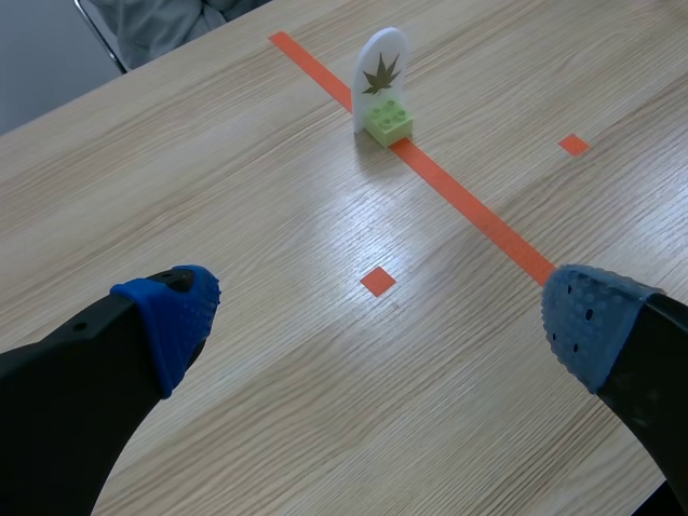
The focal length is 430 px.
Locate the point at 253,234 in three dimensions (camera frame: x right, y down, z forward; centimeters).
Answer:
(-7.6, -1.9, 35.8)

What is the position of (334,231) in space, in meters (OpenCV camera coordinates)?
(-0.008, -0.022, 0.351)

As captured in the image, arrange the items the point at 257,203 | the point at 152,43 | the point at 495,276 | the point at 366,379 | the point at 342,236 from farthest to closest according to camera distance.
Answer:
the point at 152,43 → the point at 257,203 → the point at 342,236 → the point at 495,276 → the point at 366,379

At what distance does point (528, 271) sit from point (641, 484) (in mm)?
148

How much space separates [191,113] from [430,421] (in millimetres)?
372

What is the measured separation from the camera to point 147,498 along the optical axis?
26.9cm

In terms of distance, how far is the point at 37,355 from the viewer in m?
0.06

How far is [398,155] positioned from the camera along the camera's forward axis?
38.2 cm

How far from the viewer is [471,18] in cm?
46.7

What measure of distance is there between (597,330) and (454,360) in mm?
210

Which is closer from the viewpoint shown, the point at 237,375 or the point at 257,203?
the point at 237,375

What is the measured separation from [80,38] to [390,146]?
769 millimetres

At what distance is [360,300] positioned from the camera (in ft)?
1.05

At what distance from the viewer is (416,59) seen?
1.453 feet

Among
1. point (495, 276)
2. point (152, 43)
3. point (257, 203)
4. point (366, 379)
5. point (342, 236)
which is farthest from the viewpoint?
point (152, 43)

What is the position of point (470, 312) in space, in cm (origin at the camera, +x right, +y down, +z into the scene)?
(9.1, 4.0, 30.5)

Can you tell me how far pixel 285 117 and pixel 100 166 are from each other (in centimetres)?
18.8

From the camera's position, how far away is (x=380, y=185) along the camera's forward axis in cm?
36.9

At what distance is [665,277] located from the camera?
0.992ft

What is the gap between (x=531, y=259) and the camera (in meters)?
0.32

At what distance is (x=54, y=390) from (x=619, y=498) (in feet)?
0.97

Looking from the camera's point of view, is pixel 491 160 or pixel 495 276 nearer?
pixel 495 276
